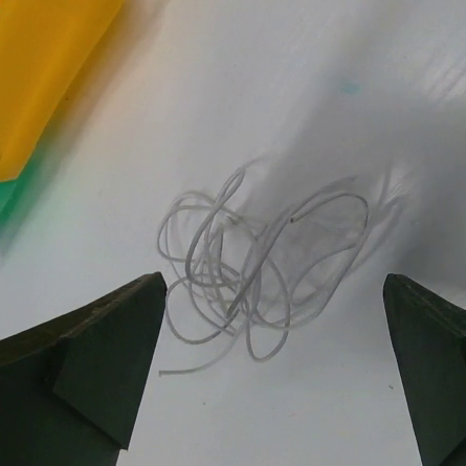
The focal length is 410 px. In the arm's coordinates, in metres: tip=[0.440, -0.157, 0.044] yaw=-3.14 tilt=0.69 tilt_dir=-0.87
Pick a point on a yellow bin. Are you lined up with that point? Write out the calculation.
Yellow bin: pixel (50, 21)
Where the gripper would land if lowered straight down: (302, 256)
Offset right in the image ~ -0.074 m
Offset up in the image ~ 0.087 m
Image right, in the arm's axes = (cos(yaw), sin(yaw)) = (cos(-3.14), sin(-3.14)) = (-1.000, -0.002)
Image up, in the arm's axes = (-sin(yaw), cos(yaw)) = (0.002, -1.000)
Move = offset right * image right + offset up * image up = -0.074 * (-1.000, -0.002) + 0.087 * (0.002, -1.000) = (0.074, -0.087) m
New position = tip + move = (0.440, -0.157) + (0.074, -0.087) = (0.514, -0.244) m
Distance to move = sqrt(0.074**2 + (-0.087)**2) = 0.114 m
Lined up (within 0.02 m)? 0.114 >= 0.02, so no
